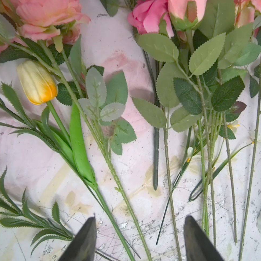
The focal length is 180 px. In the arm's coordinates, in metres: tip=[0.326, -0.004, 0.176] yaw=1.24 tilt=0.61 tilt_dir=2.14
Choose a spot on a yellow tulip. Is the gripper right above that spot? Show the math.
Yellow tulip: at (37, 83)
Where the gripper would land: (93, 164)
Error right in the image ≈ -0.061 m
Error up in the image ≈ 0.091 m
Image right, in the arm's axes = (cos(yaw), sin(yaw)) = (cos(1.24), sin(1.24)) = (0.325, 0.946)
Image up, in the arm's axes = (-sin(yaw), cos(yaw)) = (-0.946, 0.325)
Move = error right × image right + error up × image up = -0.061 × (0.325, 0.946) + 0.091 × (-0.946, 0.325) = (-0.106, -0.028) m
Target = tip + move = (0.326, -0.004) + (-0.106, -0.028) = (0.220, -0.032) m
Distance to move = √((-0.106)² + (-0.028)²) = 0.110 m
Lined up (within 0.02 m)? 0.110 ≥ 0.02, so no
